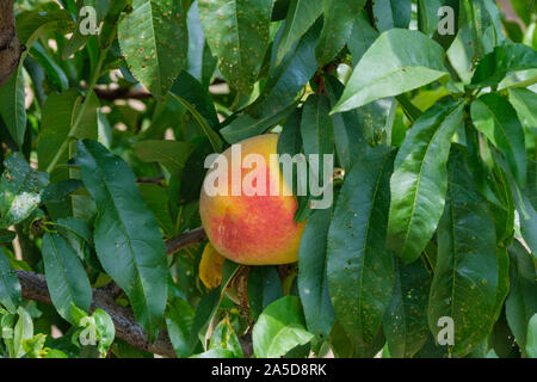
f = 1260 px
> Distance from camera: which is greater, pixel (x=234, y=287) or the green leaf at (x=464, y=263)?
pixel (x=234, y=287)
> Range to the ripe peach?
about 75.5 cm
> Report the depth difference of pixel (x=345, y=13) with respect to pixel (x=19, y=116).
about -19.0 cm
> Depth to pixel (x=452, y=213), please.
about 69.5 cm
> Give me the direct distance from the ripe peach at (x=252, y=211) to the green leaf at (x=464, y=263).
about 13.7 cm
